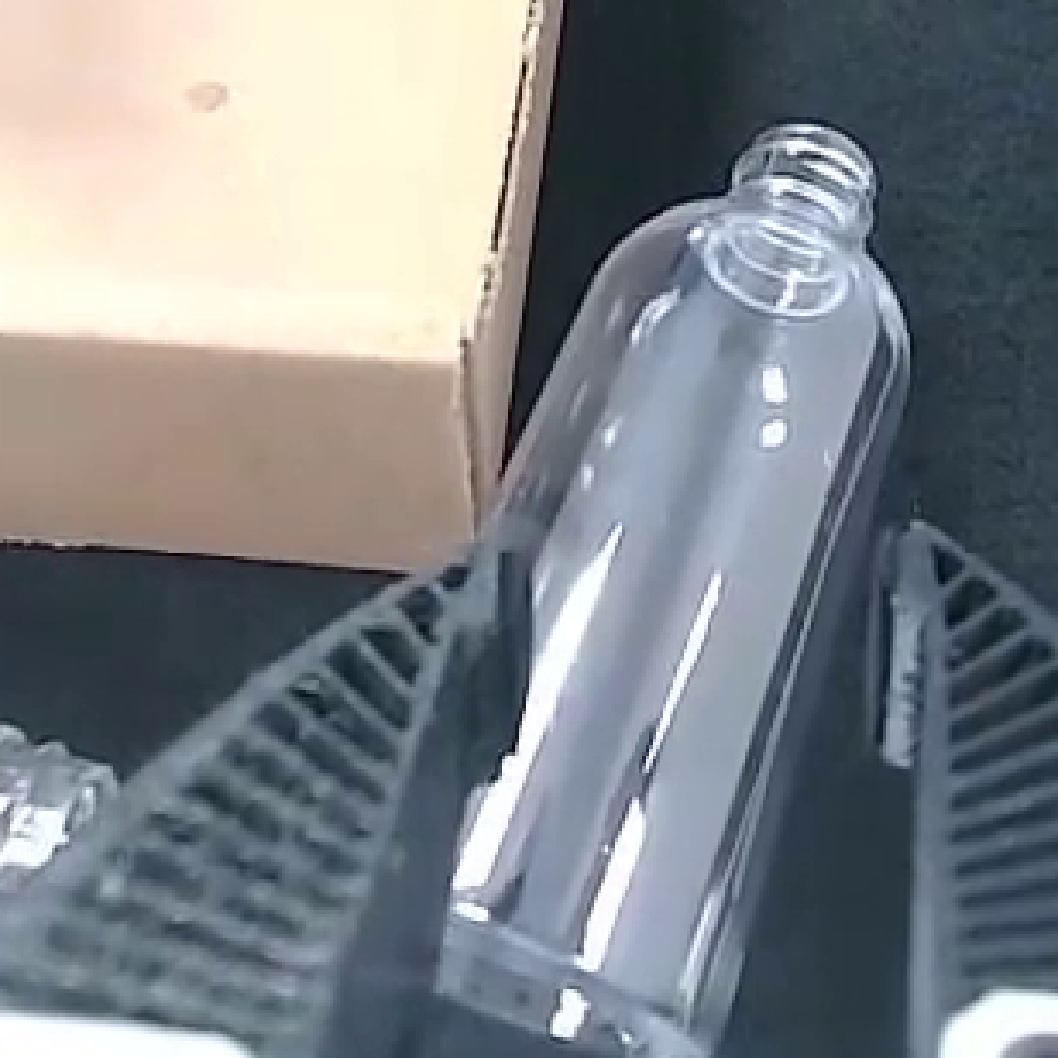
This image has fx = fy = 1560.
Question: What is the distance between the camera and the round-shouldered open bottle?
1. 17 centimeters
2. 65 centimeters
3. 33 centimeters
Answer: 1

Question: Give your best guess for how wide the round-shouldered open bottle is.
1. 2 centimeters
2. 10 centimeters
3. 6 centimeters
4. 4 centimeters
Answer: 4

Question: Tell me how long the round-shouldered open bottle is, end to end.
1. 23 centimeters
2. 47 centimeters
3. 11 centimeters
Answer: 3

